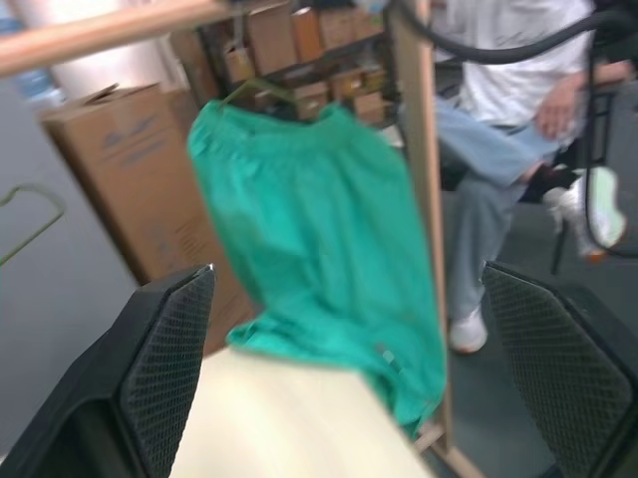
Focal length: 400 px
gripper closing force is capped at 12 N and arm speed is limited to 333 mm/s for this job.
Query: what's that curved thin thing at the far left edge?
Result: it's part of a green clothes hanger.
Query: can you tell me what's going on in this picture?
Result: a gripper is reaching toward a clothing rack where a green garment hangs, with boxes and someone sitting in the background.
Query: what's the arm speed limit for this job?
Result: 333 mm/s
Query: which one is more distant the wooden rail seen at (101, 30) or the seated person seen at (498, 100)
Tell me briefly.
Result: That would be the seated person.
Query: How far does the point at (552, 84) lie from the point of view of this shot? [mm] Tell me briefly.
Result: 1024 mm from the camera.
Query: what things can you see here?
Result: a green garment on a hanger, a wooden rack, cardboard boxes, a black cable and a person sitting down.
